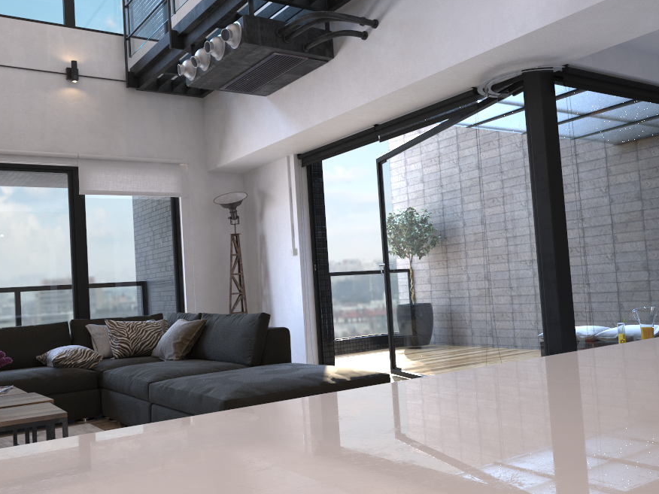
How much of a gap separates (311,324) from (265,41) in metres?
2.57

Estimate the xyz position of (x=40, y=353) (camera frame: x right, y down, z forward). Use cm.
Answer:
(-222, 81, 506)

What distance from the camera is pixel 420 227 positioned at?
18.4 feet

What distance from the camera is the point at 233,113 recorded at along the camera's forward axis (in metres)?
6.11

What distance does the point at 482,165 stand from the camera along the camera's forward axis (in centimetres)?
465

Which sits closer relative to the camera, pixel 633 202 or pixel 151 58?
pixel 633 202

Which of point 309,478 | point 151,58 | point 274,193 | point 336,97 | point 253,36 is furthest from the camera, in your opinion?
point 274,193

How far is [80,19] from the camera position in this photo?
20.0ft

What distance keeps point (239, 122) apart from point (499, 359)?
122 inches

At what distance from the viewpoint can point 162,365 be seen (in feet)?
14.5

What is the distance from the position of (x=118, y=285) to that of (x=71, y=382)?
65.7 inches

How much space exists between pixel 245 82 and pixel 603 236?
2.83 meters

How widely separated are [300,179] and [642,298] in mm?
2980

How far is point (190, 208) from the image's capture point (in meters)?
6.47

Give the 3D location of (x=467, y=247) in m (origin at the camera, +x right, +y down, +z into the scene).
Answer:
(1.01, 0.00, 4.89)

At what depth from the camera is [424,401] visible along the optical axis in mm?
628

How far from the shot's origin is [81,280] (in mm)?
5868

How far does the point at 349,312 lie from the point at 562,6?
5.99 metres

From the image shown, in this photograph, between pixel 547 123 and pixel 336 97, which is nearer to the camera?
pixel 547 123

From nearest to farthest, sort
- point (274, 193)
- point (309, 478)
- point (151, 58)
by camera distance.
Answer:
point (309, 478), point (151, 58), point (274, 193)

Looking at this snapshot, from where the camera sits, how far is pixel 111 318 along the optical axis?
18.1 feet

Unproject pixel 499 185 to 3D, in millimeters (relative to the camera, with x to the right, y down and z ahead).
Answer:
(1128, -410, 4467)

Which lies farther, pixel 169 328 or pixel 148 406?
pixel 169 328
